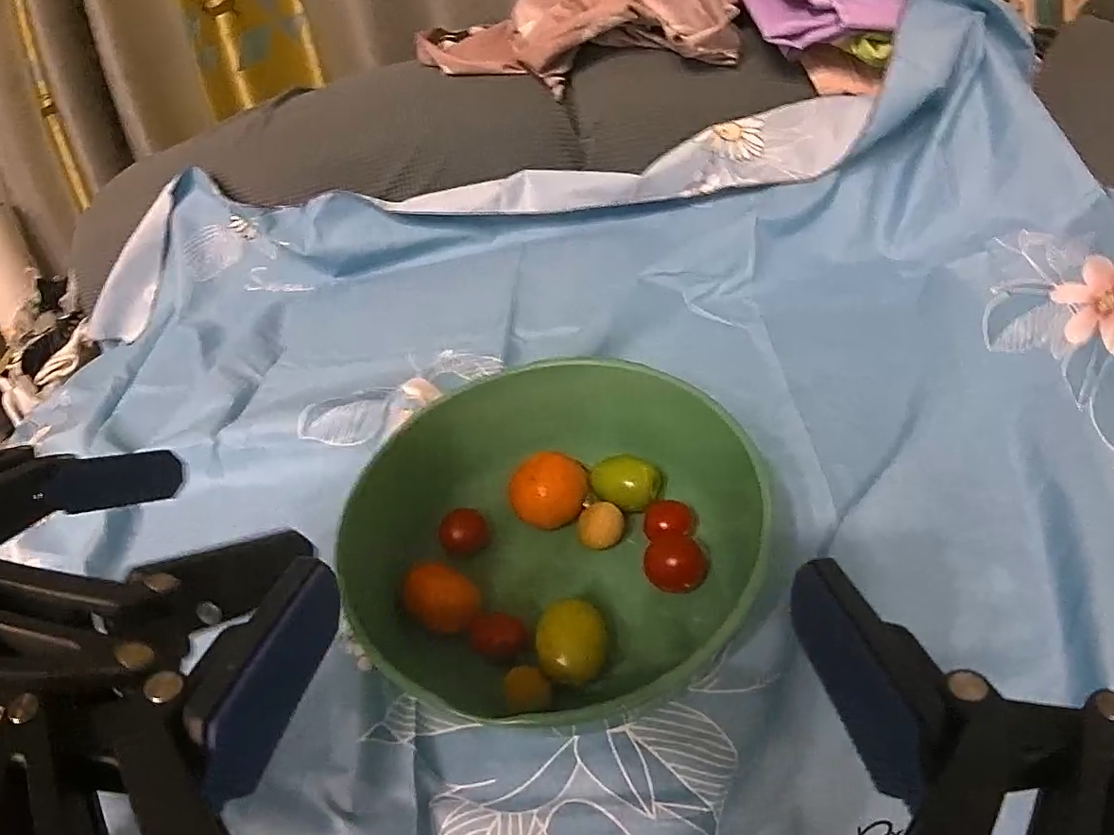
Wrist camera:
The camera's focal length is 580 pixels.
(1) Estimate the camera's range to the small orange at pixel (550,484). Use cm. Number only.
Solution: 31.9
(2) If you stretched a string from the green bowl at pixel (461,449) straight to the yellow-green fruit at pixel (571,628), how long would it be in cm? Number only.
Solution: 13.2
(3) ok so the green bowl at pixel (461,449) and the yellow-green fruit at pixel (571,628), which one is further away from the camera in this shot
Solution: green bowl
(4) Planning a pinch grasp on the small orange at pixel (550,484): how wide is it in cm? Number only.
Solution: 4.3
